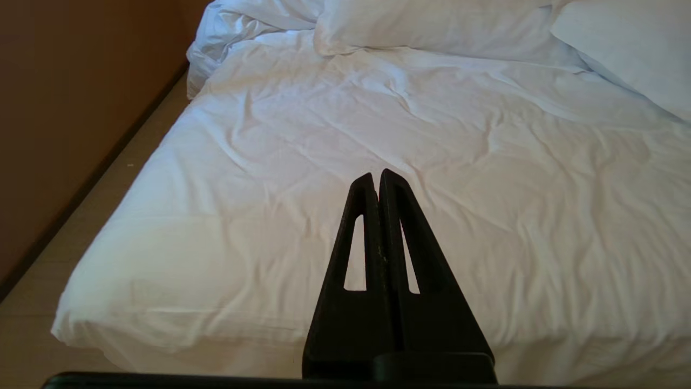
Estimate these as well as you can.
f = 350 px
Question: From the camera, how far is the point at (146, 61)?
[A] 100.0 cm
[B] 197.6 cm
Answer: [B]

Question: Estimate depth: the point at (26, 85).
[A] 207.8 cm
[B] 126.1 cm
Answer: [B]

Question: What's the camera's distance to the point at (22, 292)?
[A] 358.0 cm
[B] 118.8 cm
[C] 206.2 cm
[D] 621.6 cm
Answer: [B]

